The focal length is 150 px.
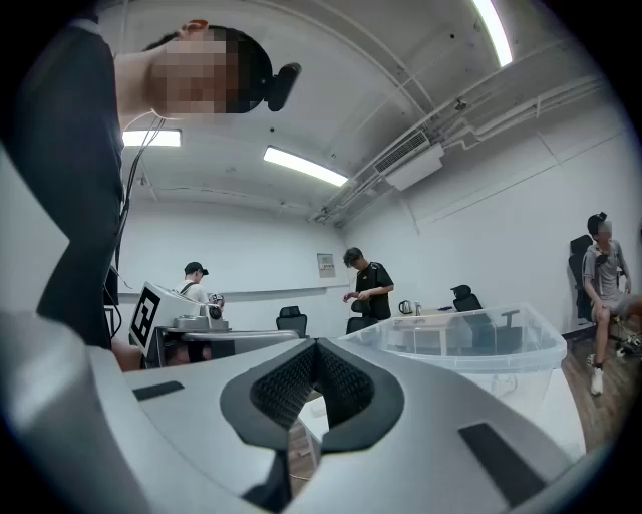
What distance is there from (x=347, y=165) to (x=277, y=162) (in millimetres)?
1395

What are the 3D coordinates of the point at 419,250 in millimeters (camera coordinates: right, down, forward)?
(1696, -191, 2295)

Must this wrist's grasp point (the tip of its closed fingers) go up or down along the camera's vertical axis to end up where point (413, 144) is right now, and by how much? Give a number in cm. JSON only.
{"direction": "up", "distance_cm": 162.8}

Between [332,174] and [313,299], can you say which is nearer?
[332,174]

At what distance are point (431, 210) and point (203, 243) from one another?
3.805m

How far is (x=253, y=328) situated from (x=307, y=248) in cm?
183.4

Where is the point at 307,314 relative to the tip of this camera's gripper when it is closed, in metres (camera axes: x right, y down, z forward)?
(-0.226, 0.953, 2.673)

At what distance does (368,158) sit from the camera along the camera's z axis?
7.543ft

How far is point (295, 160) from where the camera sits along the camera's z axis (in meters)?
1.631

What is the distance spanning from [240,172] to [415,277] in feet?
11.246

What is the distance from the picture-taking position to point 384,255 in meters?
2.855

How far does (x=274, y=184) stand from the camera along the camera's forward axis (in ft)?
8.283

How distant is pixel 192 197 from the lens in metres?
2.070

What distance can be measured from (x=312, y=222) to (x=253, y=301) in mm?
2122

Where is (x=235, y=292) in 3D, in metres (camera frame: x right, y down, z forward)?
(-1.339, 0.490, 2.198)

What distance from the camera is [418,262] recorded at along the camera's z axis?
230.0 cm

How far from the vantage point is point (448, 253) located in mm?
1907

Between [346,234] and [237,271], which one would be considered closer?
[237,271]

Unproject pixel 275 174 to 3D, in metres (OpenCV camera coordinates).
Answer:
(-0.757, -1.494, 2.320)

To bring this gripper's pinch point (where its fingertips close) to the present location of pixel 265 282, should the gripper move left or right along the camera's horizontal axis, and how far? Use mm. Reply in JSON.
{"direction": "left", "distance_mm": 923}

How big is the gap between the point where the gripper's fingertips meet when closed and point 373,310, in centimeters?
168.1

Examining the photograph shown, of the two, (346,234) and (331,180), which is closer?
(331,180)

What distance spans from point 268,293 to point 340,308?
5.230ft

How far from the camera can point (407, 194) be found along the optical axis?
96.76 inches

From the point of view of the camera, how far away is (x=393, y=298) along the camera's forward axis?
8.657 feet
